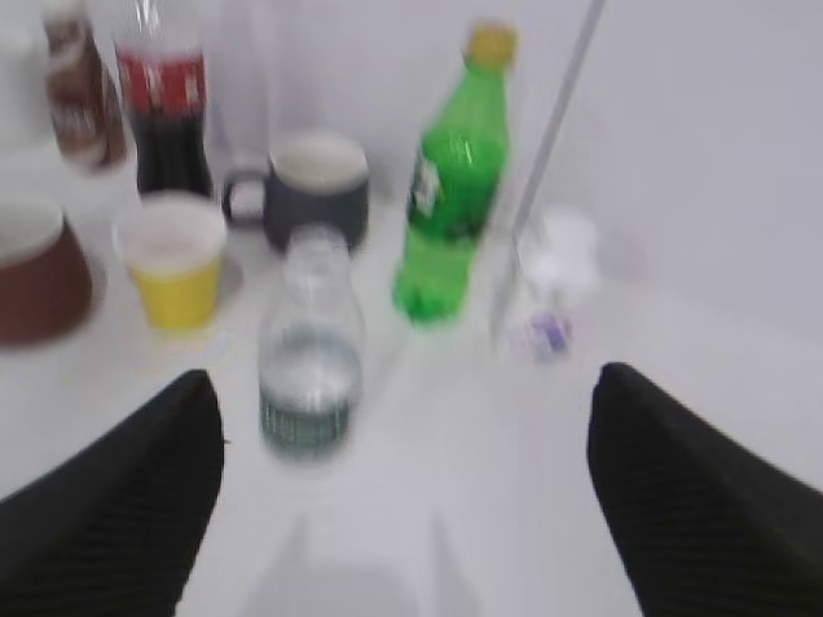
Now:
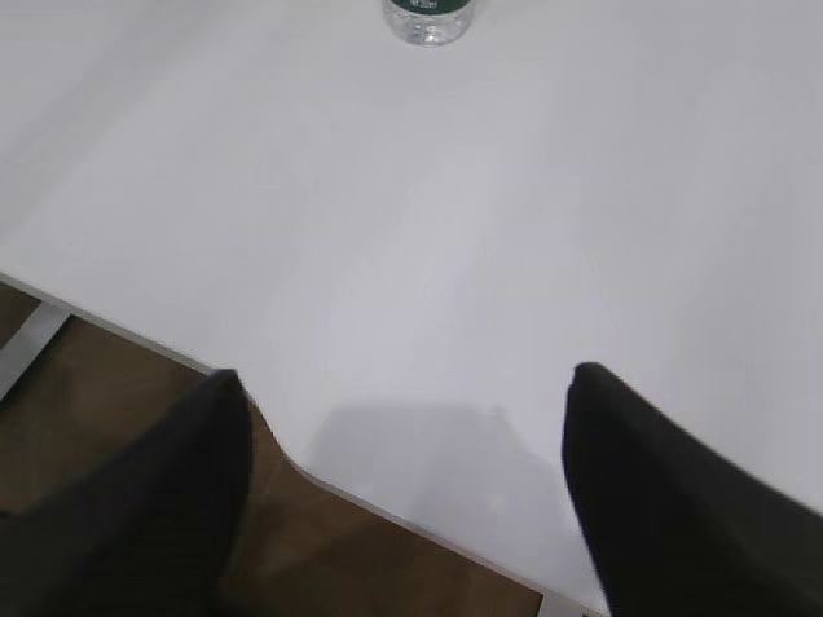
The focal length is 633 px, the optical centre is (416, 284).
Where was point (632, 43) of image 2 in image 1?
[529, 452]
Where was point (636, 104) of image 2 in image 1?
[536, 538]
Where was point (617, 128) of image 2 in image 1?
[519, 576]
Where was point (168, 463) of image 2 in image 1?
on the gripper
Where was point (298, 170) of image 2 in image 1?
out of view
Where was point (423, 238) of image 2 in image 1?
out of view
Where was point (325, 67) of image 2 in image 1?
hidden
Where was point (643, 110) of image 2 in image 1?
[545, 548]
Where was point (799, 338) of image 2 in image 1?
out of view
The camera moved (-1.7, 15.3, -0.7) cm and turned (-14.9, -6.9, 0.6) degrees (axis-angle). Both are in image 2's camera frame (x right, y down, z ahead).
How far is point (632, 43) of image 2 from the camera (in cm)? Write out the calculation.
Match in image 1: (529, 452)
Lens distortion: small
Corrected for the turn = (529, 452) rotated by (14.9, 6.9, -0.6) degrees = (606, 284)
Parallax in y = 284 - 43 = 241 px
Pixels from centre = 284 - 284 = 0 px
Depth = (focal length * move down - pixels from centre * move ahead) / parallax = (633 * 15.3 - 0 * (-0.7)) / 241 = (9684.9 - 0) / 241 = 9684.9 / 241 = 40.2 cm
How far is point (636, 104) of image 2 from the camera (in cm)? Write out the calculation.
Match in image 1: (536, 538)
Lens distortion: small
Corrected for the turn = (536, 538) rotated by (14.9, 6.9, -0.6) degrees = (609, 364)
Parallax in y = 364 - 104 = 260 px
Pixels from centre = 364 - 284 = 80 px
Depth = (focal length * move down - pixels from centre * move ahead) / parallax = (633 * 15.3 - 80 * (-0.7)) / 260 = (9684.9 - (-56)) / 260 = 9740.9 / 260 = 37.5 cm
